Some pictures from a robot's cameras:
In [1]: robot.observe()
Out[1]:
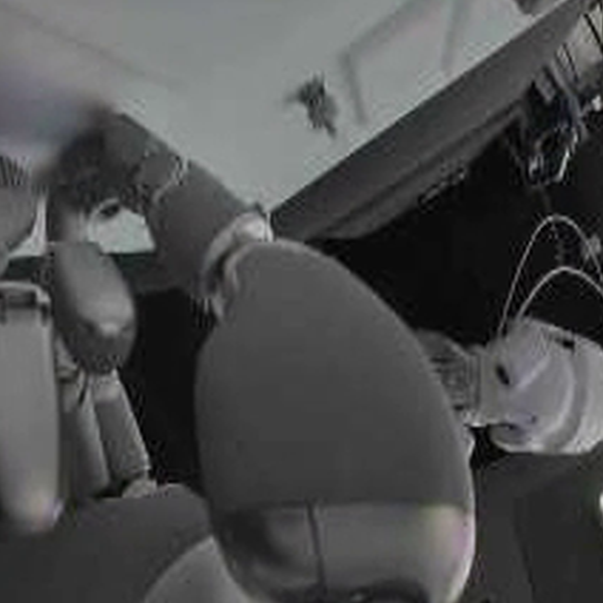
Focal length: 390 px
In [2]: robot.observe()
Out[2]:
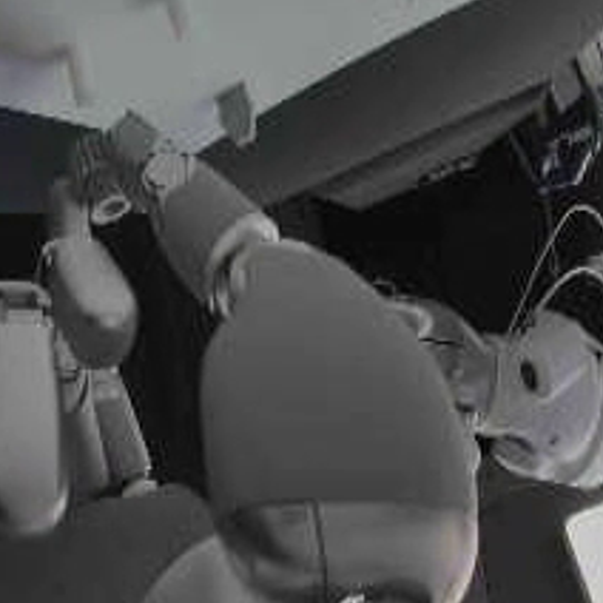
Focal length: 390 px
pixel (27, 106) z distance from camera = 12 centimetres
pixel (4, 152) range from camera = 15 centimetres
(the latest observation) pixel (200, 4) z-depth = 13 centimetres
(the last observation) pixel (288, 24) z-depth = 17 centimetres
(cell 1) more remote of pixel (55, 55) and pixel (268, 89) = pixel (268, 89)
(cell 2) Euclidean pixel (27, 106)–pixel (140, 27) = 6 centimetres
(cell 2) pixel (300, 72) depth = 23 centimetres
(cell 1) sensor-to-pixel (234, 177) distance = 22 centimetres
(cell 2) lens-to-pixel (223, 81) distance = 19 centimetres
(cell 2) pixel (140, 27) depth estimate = 12 centimetres
